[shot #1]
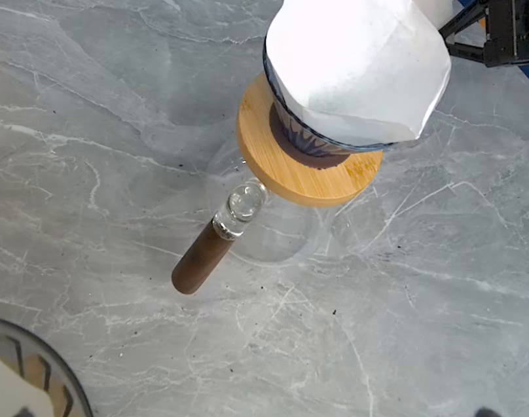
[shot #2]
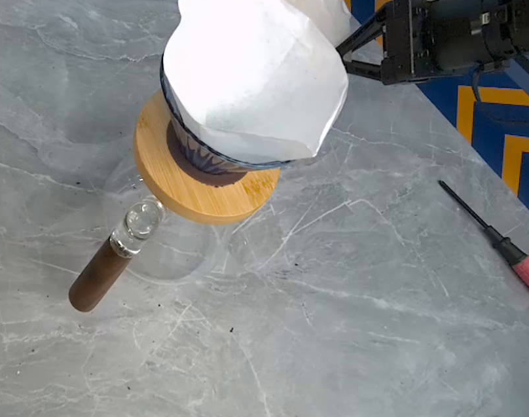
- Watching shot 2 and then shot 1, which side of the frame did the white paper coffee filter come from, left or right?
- left
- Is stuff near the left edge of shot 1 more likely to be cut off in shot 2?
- yes
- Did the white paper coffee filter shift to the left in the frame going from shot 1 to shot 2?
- yes
